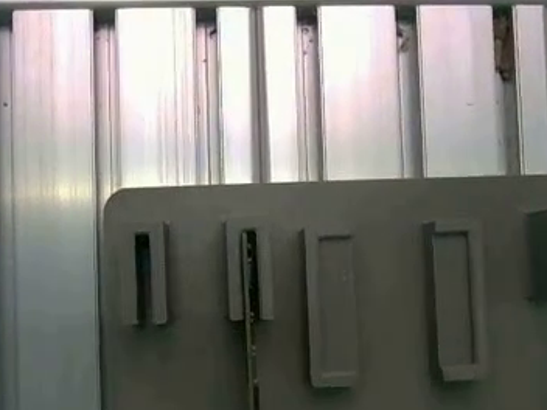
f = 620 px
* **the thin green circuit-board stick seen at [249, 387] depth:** 8.6 in
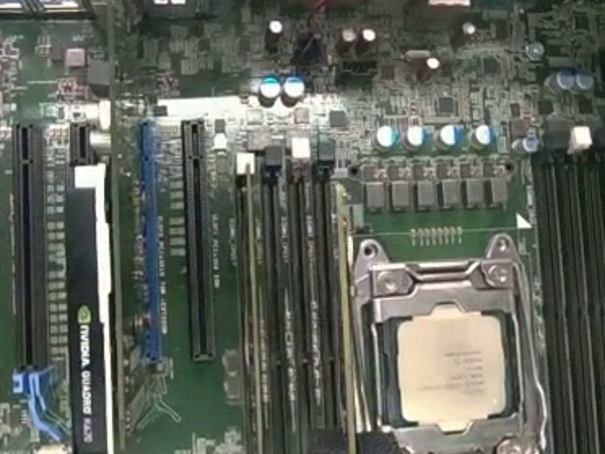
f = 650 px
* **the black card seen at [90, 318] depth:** 6.9 in
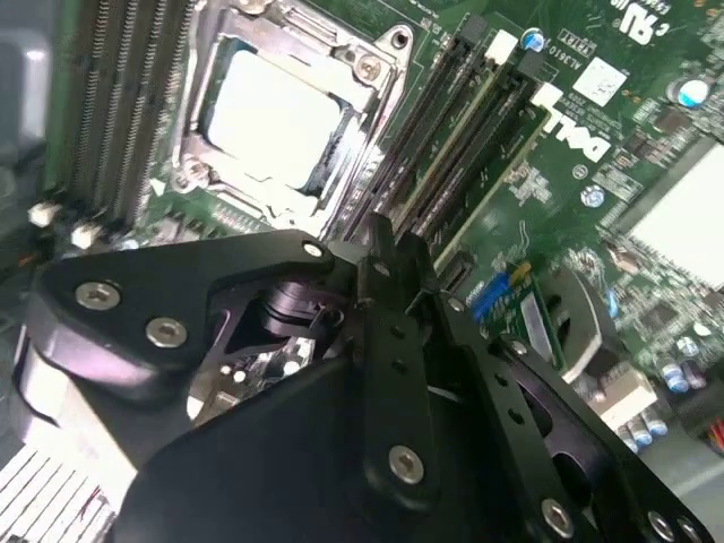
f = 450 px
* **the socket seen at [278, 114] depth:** 6.6 in
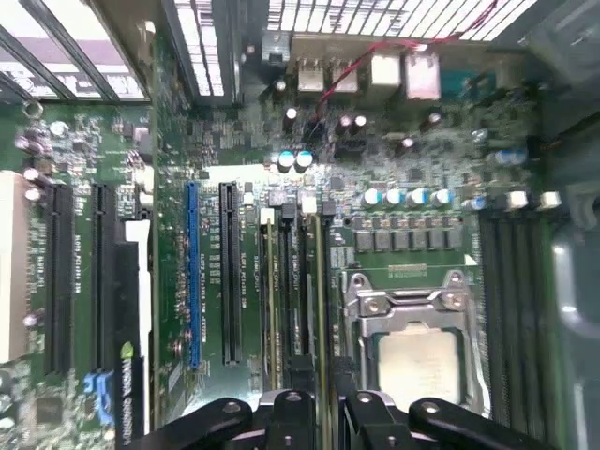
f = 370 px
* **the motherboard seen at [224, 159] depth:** 7.7 in
